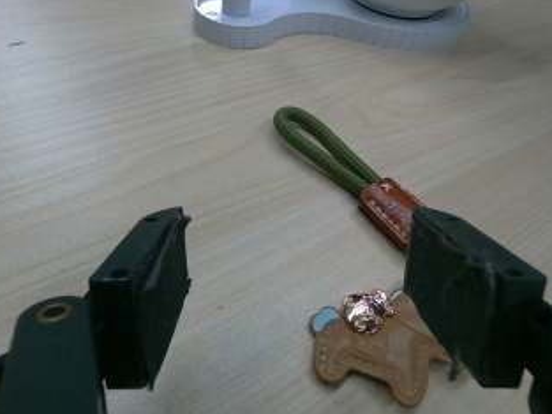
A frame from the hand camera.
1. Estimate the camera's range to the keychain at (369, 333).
about 5.2 inches
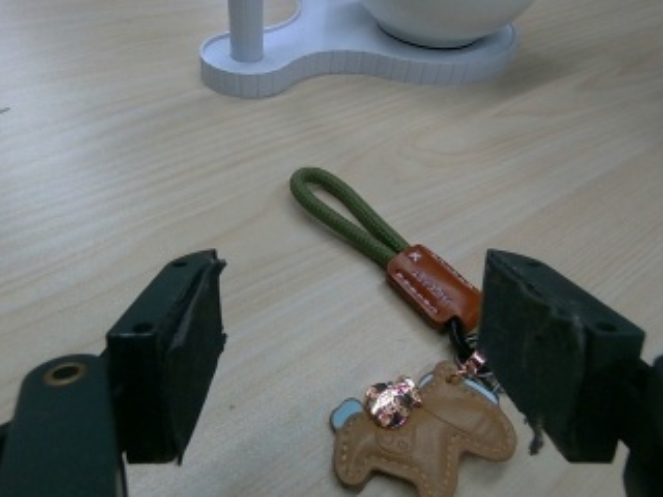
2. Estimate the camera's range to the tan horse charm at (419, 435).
about 5.5 inches
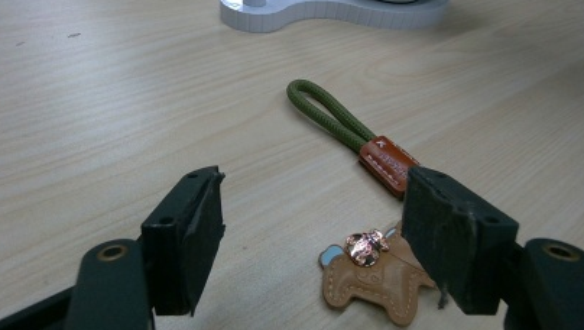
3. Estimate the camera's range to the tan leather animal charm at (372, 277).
about 5.0 inches
